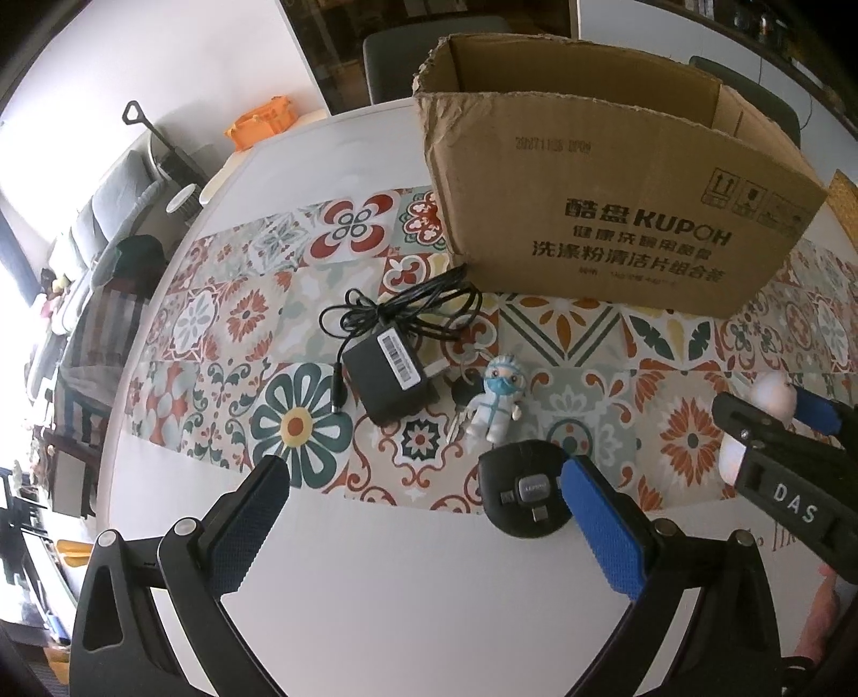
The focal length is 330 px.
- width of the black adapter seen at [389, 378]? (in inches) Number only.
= 1.7
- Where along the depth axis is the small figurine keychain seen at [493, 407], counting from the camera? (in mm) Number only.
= 181
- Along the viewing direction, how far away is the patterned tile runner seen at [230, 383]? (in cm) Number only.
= 25.3
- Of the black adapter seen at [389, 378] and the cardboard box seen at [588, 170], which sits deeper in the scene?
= black adapter
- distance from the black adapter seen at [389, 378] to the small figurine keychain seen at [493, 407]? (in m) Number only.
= 0.062
